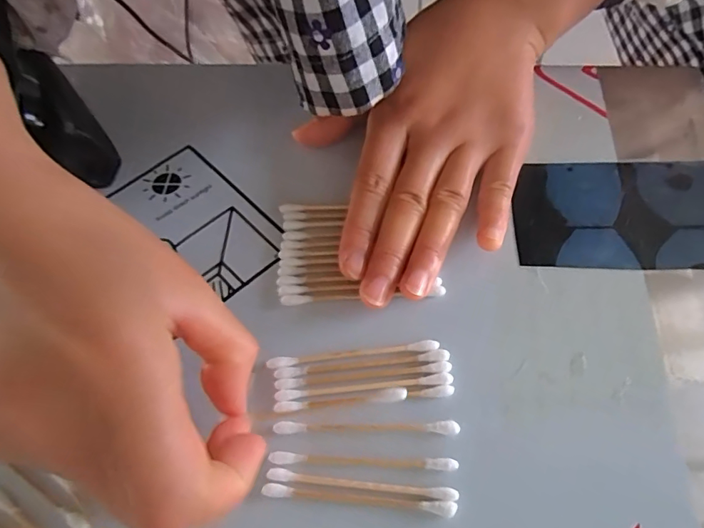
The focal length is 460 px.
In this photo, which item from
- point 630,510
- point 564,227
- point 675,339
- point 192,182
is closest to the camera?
point 630,510

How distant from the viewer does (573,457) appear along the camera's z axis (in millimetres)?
167

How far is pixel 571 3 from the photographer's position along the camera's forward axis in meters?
0.230

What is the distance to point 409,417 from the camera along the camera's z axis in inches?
6.93

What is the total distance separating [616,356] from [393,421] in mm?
98

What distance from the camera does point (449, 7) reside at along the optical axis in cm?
23.4

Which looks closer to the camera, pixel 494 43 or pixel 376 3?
pixel 376 3

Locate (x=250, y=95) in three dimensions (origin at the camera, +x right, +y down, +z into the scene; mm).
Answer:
(-57, -95, 284)

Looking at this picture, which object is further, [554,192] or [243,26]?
[243,26]

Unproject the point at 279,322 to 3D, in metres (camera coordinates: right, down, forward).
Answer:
(-0.030, 0.026, 0.202)

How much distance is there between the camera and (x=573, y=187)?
228 millimetres

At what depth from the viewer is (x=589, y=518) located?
0.155m

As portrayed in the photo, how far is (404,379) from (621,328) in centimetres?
9.7

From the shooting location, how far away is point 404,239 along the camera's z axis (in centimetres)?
20.4

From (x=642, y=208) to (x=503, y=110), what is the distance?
0.082 meters

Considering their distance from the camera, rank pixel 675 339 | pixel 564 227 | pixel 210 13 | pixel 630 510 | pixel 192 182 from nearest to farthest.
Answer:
1. pixel 630 510
2. pixel 675 339
3. pixel 564 227
4. pixel 192 182
5. pixel 210 13

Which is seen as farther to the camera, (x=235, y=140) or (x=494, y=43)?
(x=235, y=140)

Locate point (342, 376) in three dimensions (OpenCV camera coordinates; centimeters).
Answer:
(-0.3, 4.7, 18.7)

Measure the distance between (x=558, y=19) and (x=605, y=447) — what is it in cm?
20.1

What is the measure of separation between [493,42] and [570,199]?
0.273 ft

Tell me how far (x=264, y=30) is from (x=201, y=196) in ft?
0.375

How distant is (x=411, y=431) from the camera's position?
0.568 ft

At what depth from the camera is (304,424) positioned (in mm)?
178
